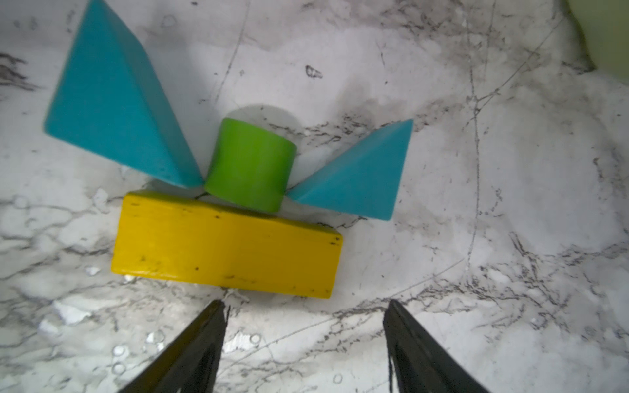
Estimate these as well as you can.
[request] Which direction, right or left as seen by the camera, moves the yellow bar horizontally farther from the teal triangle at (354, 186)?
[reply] Left.
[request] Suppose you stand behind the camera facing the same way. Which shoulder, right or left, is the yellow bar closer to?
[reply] Left.
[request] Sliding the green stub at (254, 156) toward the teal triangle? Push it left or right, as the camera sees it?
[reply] Right.
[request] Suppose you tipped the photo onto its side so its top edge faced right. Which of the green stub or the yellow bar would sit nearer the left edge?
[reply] The yellow bar.
